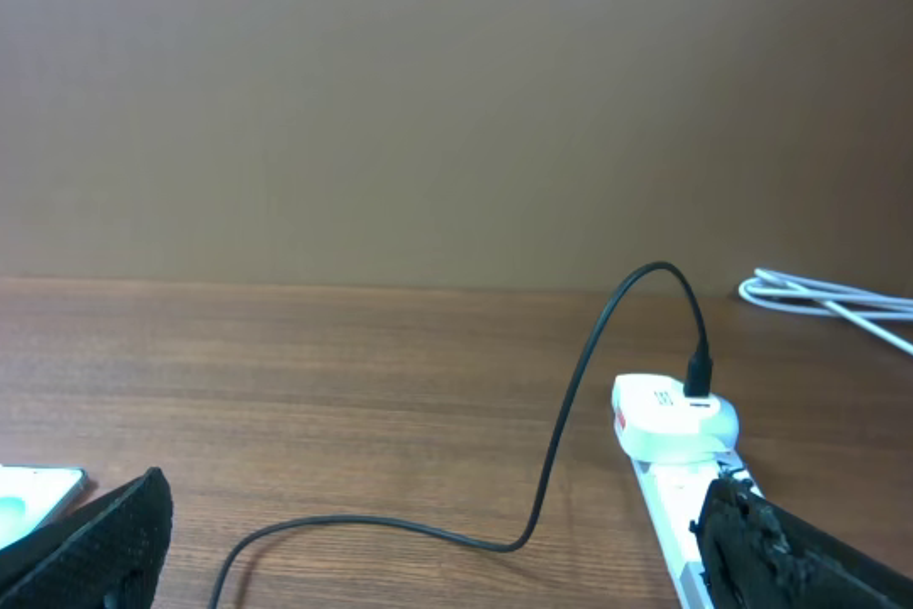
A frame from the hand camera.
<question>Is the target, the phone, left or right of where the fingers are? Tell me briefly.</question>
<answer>Left, no doubt.</answer>
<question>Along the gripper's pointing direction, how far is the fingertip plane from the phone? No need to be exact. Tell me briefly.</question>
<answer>The phone: 179 millimetres.</answer>
